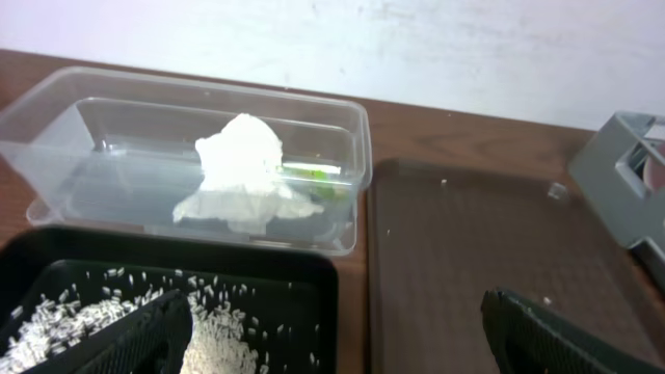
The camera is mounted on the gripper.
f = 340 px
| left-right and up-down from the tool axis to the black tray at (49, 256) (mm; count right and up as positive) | -256, -114 |
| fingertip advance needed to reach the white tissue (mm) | 196 |
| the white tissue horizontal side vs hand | left |
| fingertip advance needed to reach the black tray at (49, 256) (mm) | 170 |
